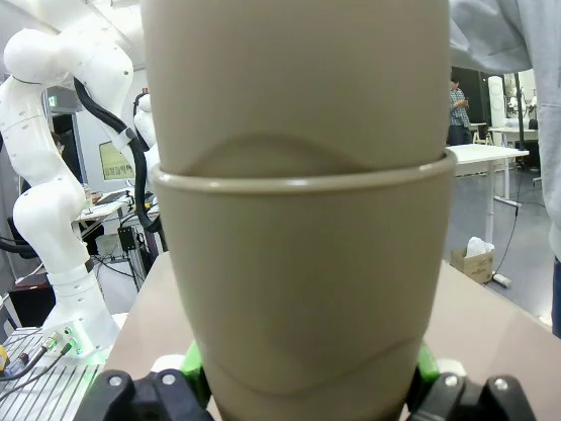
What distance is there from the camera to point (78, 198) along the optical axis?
2.460 feet

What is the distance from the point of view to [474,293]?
1.449ft

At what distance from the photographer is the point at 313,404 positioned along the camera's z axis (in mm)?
82

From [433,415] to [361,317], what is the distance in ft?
0.129

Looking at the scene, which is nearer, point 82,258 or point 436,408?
point 436,408

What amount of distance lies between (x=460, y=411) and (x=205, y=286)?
0.259ft

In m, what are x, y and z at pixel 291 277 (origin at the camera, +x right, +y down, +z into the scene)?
(0.002, 0.013, 0.068)

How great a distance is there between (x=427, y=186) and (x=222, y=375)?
0.067 metres

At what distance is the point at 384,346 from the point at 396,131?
4.8 cm

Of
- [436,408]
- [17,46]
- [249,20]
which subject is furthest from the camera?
[17,46]

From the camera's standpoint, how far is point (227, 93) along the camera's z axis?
0.200 feet

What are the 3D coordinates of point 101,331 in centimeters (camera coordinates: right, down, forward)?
(-42.0, 28.3, 76.6)

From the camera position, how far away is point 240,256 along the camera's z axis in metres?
0.069

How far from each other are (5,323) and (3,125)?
0.549m

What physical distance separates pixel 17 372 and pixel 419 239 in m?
0.896

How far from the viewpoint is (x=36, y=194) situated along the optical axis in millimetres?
652

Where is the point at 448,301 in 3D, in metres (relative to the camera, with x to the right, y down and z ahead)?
(0.226, 0.122, 0.452)

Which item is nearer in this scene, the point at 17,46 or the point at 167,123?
the point at 167,123

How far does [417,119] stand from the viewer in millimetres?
65

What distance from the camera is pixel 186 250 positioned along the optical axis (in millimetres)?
76

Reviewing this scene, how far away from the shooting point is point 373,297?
72 mm

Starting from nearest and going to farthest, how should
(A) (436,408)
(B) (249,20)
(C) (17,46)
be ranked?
(B) (249,20), (A) (436,408), (C) (17,46)
